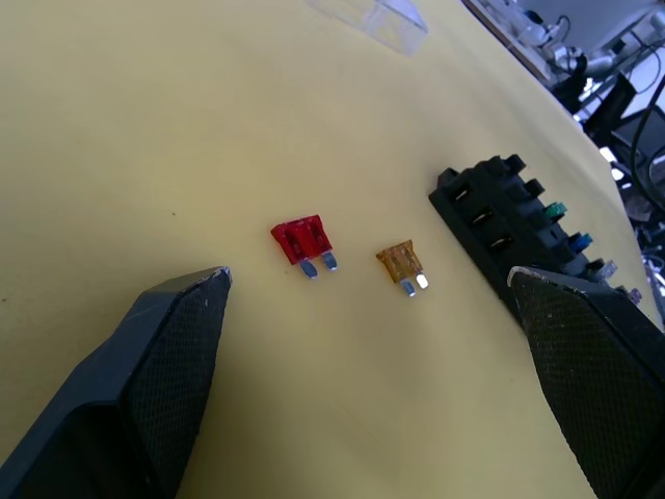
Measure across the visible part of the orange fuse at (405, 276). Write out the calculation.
Actual span: about 1.9 cm
Opposite edges: (393, 246), (413, 295)
Span in pixels = sqrt((413 - 393)^2 + (295 - 246)^2) = 53 px
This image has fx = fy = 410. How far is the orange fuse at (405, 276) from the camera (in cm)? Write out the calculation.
Depth = focal length * actual span / span in pixels = 410 * 1.9 / 53 = 14.7 cm
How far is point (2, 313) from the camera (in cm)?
7.5
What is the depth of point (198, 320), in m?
0.078
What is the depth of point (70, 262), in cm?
8.7
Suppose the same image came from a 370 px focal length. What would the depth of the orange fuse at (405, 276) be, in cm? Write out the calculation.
Depth = focal length * actual span / span in pixels = 370 * 1.9 / 53 = 13.3 cm
